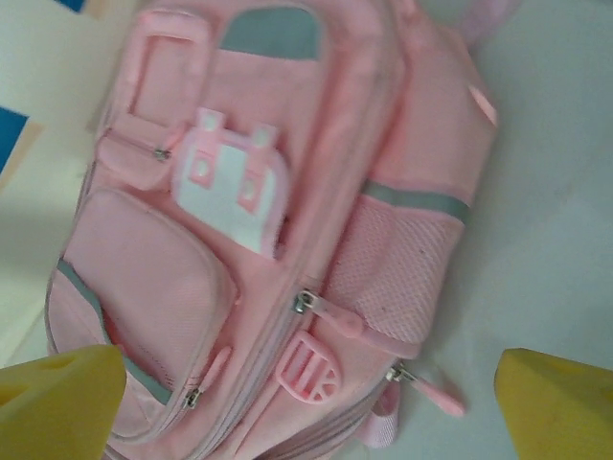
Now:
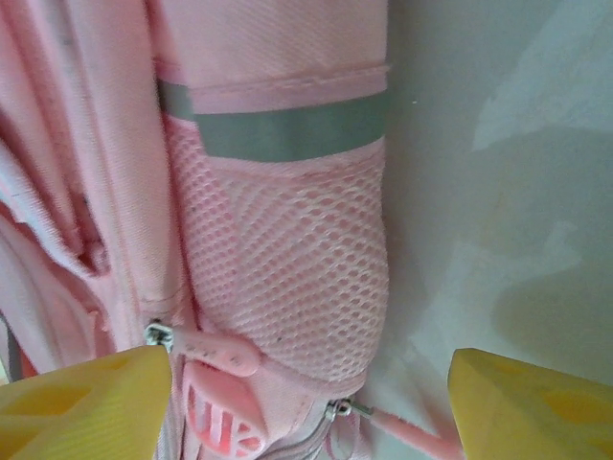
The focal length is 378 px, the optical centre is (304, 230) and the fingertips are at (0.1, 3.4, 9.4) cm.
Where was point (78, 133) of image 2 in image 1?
[326, 181]
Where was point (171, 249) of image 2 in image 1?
[334, 253]
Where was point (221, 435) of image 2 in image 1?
[309, 379]
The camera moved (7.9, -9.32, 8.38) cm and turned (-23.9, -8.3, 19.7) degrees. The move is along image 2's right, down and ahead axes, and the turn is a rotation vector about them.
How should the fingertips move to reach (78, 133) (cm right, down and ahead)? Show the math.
In image 1: (326, 181)
Lens distortion: small
Corrected for the turn = (326, 181) rotated by (23.9, 8.3, -19.7) degrees = (338, -15)
Parallax in x = 338 − 78 = 260 px
Pixels from centre = 338 − 304 = 34 px
Depth = (focal length × move right − pixels from centre × move ahead) ÷ parallax = (378 × 7.9 − 34 × 8.38) ÷ 260 = (2986.2 − 284.92) ÷ 260 = 2701.28 ÷ 260 = 10.4 cm
Right of the camera = (x − centre x) × depth ÷ focal length = (78 − 304) × 10.4 ÷ 378 = -6.2 cm
Down from the camera = (y − centre y) × depth ÷ focal length = (133 − 230) × 10.4 ÷ 378 = -2.7 cm
From the fingertips = (right, down, depth) − fingertips = (-6.2, -2.7, 10.4) − (0.1, 3.4, 9.4) = (-6.3, -6.1, 1.0) cm
Between the fingers? no
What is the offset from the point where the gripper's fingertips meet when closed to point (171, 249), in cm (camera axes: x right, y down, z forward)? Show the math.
In image 1: (334, 253)
Lens distortion: small
Corrected for the turn = (334, 253) rotated by (23.9, 8.3, -19.7) degrees = (372, 68)
Parallax in x = 372 − 171 = 201 px
Pixels from centre = 372 − 304 = 68 px
Depth = (focal length × move right − pixels from centre × move ahead) ÷ parallax = (378 × 7.9 − 68 × 8.38) ÷ 201 = (2986.2 − 569.84) ÷ 201 = 2416.36 ÷ 201 = 12.0 cm
Right of the camera = (x − centre x) × depth ÷ focal length = (171 − 304) × 12.0 ÷ 378 = -4.2 cm
Down from the camera = (y − centre y) × depth ÷ focal length = (249 − 230) × 12.0 ÷ 378 = 0.6 cm
From the fingertips = (right, down, depth) − fingertips = (-4.2, 0.6, 12.0) − (0.1, 3.4, 9.4) = (-4.3, -2.8, 2.6) cm
Between the fingers? no
